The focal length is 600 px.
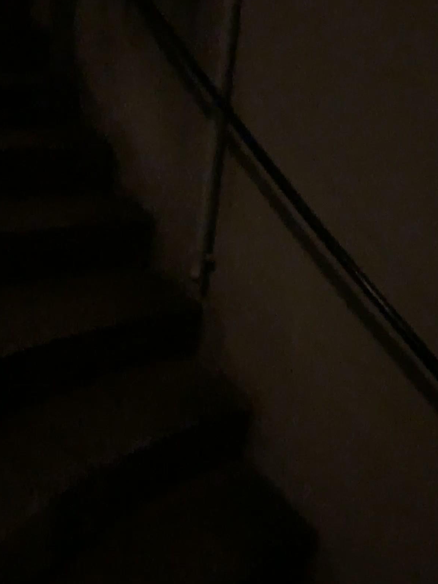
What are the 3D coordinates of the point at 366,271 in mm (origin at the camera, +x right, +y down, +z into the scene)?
(316, -43, 1278)

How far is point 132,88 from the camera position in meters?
2.01

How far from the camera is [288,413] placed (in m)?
1.55

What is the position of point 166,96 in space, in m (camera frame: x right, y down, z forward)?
(-0.16, -0.61, 1.86)

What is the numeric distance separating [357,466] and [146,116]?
1.28m

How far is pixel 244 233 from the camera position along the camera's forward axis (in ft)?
5.37

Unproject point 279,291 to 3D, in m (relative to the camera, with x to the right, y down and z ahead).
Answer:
(0.16, 0.00, 1.53)

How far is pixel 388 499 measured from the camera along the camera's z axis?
130 centimetres

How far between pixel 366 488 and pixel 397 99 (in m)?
0.84

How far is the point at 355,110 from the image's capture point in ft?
4.10

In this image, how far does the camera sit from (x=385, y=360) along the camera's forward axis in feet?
4.16

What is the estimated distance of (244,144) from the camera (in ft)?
5.19

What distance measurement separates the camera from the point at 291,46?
138 cm

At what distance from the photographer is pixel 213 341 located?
182 cm
